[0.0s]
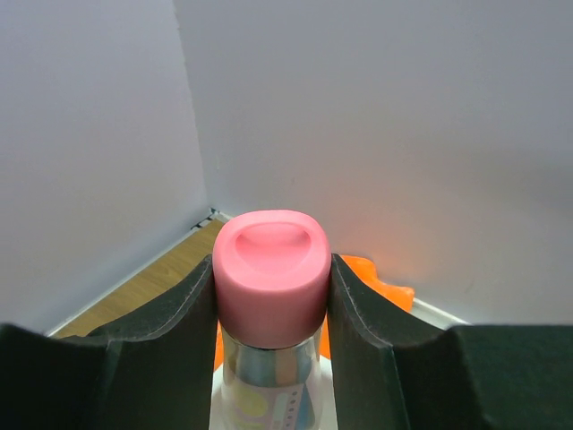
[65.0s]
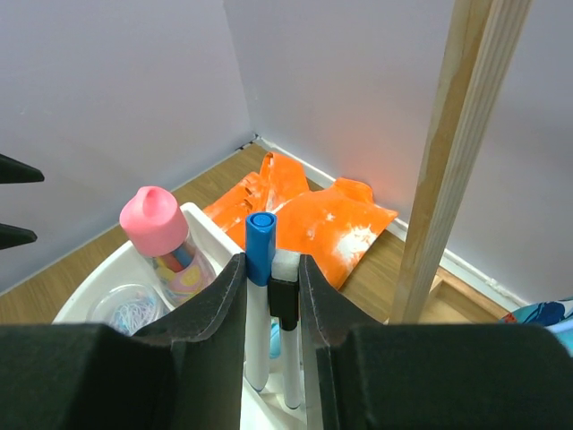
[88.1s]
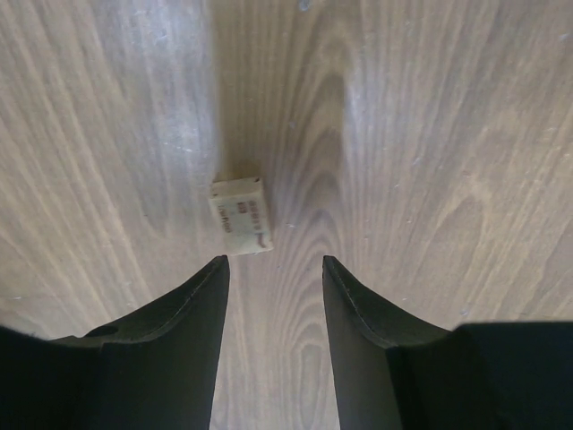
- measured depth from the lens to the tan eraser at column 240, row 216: 5.8 in
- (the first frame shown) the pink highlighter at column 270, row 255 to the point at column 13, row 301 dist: 21.3 in
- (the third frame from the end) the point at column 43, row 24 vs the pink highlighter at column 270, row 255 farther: The point at column 43, row 24
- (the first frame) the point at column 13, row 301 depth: 19.2 in
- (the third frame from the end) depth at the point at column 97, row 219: 21.7 in
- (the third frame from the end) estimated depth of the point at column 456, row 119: 15.7 in
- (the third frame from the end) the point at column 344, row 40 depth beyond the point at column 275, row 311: 12.5 in
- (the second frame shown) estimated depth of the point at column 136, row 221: 9.4 in
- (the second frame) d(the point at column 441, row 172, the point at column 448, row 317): 13.7 in
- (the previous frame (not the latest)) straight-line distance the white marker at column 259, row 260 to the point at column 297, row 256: 0.6 in
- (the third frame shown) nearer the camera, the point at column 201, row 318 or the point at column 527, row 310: The point at column 201, row 318
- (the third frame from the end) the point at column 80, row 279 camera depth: 22.2 in
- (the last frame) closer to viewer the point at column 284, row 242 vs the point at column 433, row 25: The point at column 433, row 25
